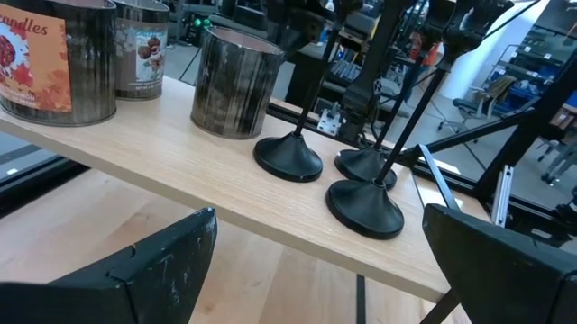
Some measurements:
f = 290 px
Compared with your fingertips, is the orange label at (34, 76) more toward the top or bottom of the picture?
top
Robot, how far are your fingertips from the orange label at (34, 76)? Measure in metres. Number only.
0.218
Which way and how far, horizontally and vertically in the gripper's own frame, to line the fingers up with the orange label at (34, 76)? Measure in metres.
0.184 left, 0.045 up
